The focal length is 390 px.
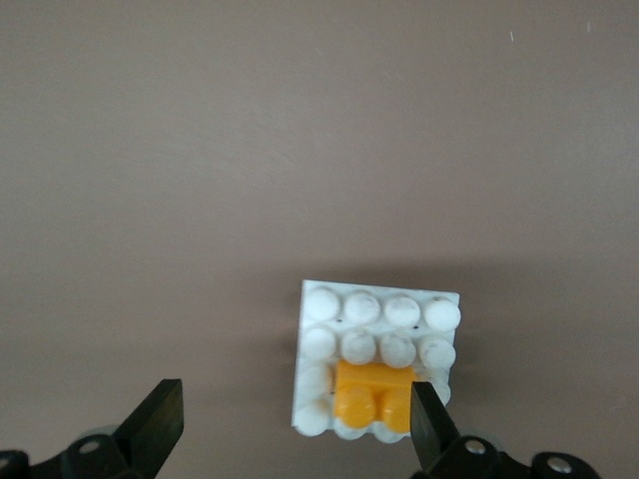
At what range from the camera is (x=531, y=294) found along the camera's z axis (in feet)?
1.05

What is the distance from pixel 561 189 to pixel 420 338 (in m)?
0.17

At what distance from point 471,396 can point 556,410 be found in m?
0.07

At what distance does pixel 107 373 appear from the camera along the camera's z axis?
33.3cm

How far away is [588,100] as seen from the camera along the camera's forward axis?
0.999ft

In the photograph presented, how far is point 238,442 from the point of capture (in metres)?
0.34

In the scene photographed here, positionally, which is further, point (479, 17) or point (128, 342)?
point (128, 342)

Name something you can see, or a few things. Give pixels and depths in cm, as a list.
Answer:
- yellow block (374, 394): 28.6 cm

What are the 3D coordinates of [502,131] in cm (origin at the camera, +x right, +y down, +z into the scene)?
(14.4, -9.0, 30.8)

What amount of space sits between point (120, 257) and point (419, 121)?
0.27m

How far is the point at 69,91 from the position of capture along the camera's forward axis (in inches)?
12.23

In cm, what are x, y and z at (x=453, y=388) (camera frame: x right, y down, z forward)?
(11.2, 12.4, 33.0)

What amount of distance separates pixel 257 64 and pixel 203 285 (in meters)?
0.19

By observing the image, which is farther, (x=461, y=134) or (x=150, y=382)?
(x=150, y=382)

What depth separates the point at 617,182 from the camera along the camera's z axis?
1.018 ft

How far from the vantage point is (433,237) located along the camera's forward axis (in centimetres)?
31.7

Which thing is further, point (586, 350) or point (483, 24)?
point (586, 350)

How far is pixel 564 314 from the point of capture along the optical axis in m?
0.32
